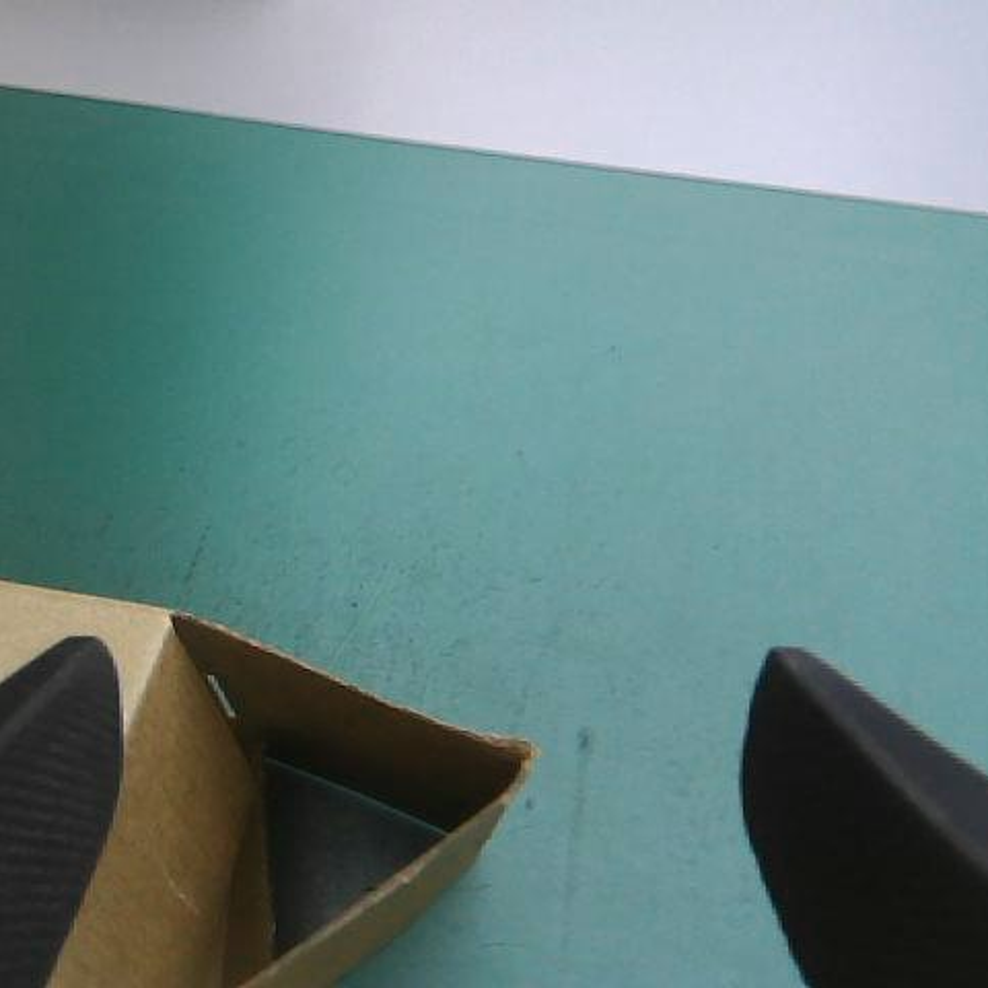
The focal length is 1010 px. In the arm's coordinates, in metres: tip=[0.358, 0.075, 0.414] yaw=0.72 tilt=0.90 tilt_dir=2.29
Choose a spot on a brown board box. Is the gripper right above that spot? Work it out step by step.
Brown board box: pixel (163, 927)
Going straight down, the gripper lands at: (416, 956)
Gap right in the picture ~ -0.077 m
Gap up in the picture ~ -0.002 m
Picture right, in the arm's axes = (cos(yaw), sin(yaw)) = (cos(0.72), sin(0.72)) = (0.752, 0.659)
Picture up, in the arm's axes = (-sin(yaw), cos(yaw)) = (-0.659, 0.752)
Move = gap right * picture right + gap up * picture up = -0.077 * (0.752, 0.659) + (-0.002) * (-0.659, 0.752) = (-0.057, -0.052) m
Goal = tip + move = (0.358, 0.075) + (-0.057, -0.052) = (0.301, 0.023) m
Distance to move = sqrt((-0.057)**2 + (-0.052)**2) = 0.077 m
Lined up (within 0.02 m)? 0.077 >= 0.02, so no
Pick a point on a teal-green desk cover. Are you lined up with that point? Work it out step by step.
Teal-green desk cover: pixel (523, 441)
Going straight down, the gripper lands at: (416, 956)
Gap right in the picture ~ 0.053 m
Gap up in the picture ~ 0.242 m
Picture right, in the arm's axes = (cos(yaw), sin(yaw)) = (cos(0.72), sin(0.72)) = (0.752, 0.659)
Picture up, in the arm's axes = (-sin(yaw), cos(yaw)) = (-0.659, 0.752)
Move = gap right * picture right + gap up * picture up = 0.053 * (0.752, 0.659) + 0.242 * (-0.659, 0.752) = (-0.120, 0.217) m
Goal = tip + move = (0.358, 0.075) + (-0.120, 0.217) = (0.238, 0.292) m
Distance to move = sqrt((-0.120)**2 + 0.217**2) = 0.248 m
Lined up (within 0.02 m)? 0.248 >= 0.02, so no
